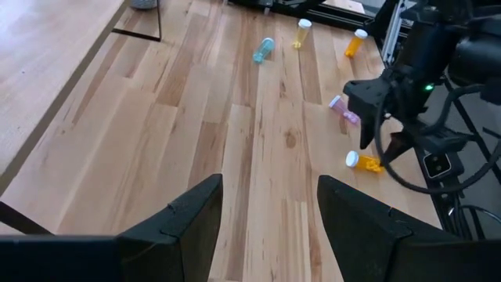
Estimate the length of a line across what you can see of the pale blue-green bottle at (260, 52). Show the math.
Physical size ≈ 6.2 cm
Edge pixels: (254, 61), (272, 39)
Size in the image = √((272 − 254)² + (61 − 39)²) = 28 px
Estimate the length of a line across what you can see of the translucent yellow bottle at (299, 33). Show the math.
Physical size ≈ 6.4 cm
Edge pixels: (294, 47), (306, 19)
Size in the image = √((306 − 294)² + (47 − 19)²) = 30 px
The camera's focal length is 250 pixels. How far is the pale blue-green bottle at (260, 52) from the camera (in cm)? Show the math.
Distance = focal length × physical size / size in the image = 250 × 6.2 / 28 = 55.4 cm
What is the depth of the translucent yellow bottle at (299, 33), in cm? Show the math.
Distance = focal length × physical size / size in the image = 250 × 6.4 / 30 = 53.3 cm
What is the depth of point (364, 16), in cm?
69.3
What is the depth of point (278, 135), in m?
0.436
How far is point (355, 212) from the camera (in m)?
0.076
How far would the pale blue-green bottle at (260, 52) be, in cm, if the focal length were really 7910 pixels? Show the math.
Distance = focal length × physical size / size in the image = 7910 × 6.2 / 28 = 1751.5 cm
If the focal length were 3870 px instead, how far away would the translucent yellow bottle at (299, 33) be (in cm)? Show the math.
Distance = focal length × physical size / size in the image = 3870 × 6.4 / 30 = 825.6 cm
